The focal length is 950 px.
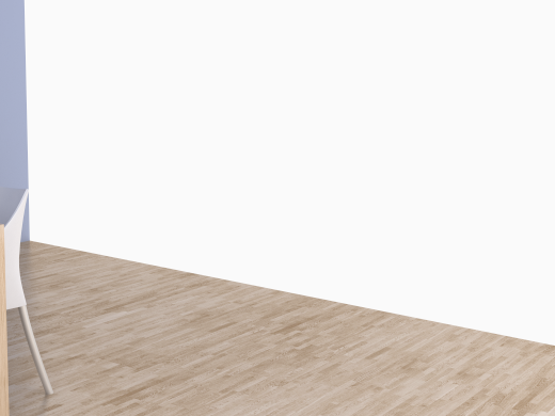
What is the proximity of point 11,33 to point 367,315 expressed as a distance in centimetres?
296

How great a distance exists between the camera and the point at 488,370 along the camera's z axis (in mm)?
3957

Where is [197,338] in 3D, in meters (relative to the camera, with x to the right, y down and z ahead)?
(-0.36, 0.59, 4.34)

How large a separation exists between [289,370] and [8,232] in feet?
4.17

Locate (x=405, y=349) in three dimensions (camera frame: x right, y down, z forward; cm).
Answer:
(57, 63, 422)

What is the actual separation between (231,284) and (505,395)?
79.1 inches

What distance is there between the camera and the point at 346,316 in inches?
186

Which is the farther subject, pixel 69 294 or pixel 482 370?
pixel 69 294

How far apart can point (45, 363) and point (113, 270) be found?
160 cm

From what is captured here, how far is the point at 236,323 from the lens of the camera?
15.0ft

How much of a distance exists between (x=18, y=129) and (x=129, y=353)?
253 centimetres

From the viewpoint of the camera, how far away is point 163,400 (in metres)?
3.60

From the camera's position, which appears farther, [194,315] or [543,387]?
[194,315]

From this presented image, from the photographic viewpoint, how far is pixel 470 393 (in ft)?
12.1

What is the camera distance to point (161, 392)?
12.1 feet

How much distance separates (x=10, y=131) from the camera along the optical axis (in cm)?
610

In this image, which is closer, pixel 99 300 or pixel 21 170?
pixel 99 300

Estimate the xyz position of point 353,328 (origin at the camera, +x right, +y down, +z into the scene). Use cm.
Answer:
(37, 57, 453)

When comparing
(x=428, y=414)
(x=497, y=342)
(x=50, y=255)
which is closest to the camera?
(x=428, y=414)

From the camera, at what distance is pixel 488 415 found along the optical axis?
137 inches

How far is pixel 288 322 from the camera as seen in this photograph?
4.60 m

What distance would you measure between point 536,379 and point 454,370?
1.11 feet

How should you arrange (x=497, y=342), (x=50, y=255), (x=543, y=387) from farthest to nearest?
(x=50, y=255), (x=497, y=342), (x=543, y=387)
